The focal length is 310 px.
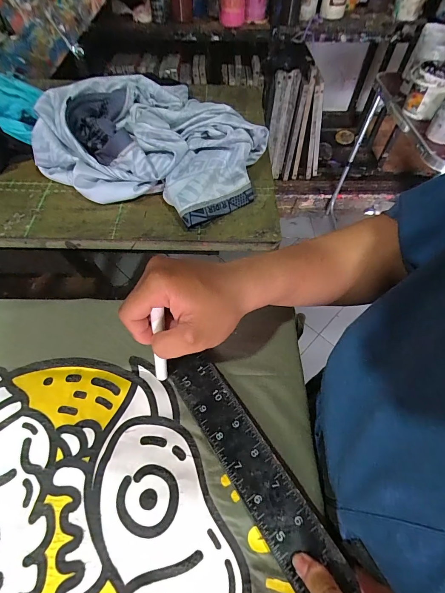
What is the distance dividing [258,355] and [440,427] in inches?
5.97

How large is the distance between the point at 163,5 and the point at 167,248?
4.792 ft

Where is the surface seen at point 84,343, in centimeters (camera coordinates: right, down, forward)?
(-12.8, 4.4, 28.5)

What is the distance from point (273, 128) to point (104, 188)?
149.1 cm

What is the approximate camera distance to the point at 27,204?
39.0 centimetres

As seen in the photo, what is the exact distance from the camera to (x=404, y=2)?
56.17 inches

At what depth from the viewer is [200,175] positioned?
368 mm

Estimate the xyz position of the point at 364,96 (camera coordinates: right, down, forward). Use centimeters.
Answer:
(107.5, -150.9, 231.5)

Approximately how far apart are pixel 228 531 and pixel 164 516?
0.046 metres

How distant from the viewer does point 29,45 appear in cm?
119.2

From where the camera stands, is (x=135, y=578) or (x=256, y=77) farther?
(x=256, y=77)

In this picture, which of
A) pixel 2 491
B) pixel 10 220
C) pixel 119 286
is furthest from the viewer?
pixel 119 286

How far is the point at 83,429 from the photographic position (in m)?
0.247

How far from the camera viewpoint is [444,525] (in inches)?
5.53

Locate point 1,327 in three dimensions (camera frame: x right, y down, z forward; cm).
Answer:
(-21.2, 3.0, 29.4)

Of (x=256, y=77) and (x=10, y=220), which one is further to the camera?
(x=256, y=77)

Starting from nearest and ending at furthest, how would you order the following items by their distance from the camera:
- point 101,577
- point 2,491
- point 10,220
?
point 101,577 → point 2,491 → point 10,220

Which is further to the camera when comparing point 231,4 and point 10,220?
point 231,4

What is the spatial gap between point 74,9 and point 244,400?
149.5cm

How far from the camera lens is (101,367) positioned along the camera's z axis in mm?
275

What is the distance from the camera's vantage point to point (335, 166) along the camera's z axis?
6.262 feet

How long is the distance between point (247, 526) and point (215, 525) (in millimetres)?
23

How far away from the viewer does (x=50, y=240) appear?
365mm
